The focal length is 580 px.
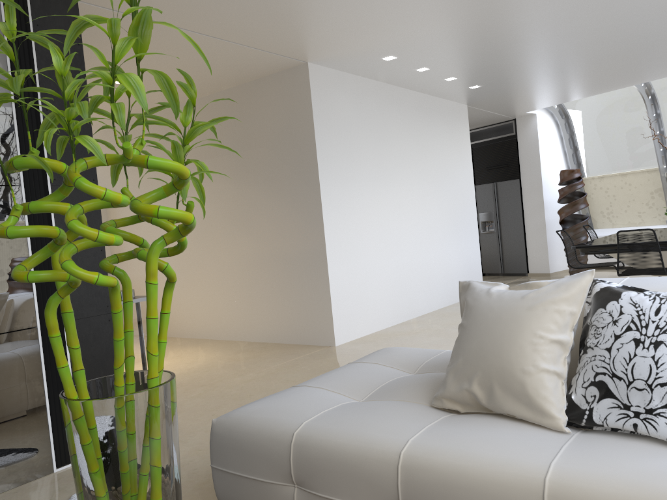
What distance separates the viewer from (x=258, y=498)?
2.23 m

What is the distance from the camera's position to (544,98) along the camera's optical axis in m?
8.92

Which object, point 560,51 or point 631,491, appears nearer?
point 631,491

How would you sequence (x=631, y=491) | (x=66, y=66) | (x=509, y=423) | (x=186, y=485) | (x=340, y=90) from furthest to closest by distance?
(x=340, y=90), (x=186, y=485), (x=509, y=423), (x=631, y=491), (x=66, y=66)

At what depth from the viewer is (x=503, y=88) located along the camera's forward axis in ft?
25.9

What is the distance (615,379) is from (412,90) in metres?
6.25

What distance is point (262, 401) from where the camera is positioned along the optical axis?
8.09 ft

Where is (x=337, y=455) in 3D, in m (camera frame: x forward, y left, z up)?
(1.98, -0.01, -0.71)

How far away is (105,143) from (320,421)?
1354 millimetres

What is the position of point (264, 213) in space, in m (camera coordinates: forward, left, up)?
(6.37, 0.77, 0.41)

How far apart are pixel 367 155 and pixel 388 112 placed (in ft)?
2.56

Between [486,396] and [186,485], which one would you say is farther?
[186,485]

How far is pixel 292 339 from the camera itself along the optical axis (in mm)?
6273

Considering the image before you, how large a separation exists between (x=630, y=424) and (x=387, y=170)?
544cm

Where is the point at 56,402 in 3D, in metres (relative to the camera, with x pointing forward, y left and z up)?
(3.23, 1.55, -0.86)

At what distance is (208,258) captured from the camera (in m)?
6.99

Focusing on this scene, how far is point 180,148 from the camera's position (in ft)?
3.61

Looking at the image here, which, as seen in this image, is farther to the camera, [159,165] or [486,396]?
[486,396]

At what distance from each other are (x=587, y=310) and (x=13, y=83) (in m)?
1.89

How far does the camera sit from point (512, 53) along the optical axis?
6.24 meters

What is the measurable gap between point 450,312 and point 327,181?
102 inches

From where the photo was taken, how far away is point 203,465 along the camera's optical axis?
3.10 m

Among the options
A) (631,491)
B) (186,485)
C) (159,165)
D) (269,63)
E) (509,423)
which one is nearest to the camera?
(159,165)
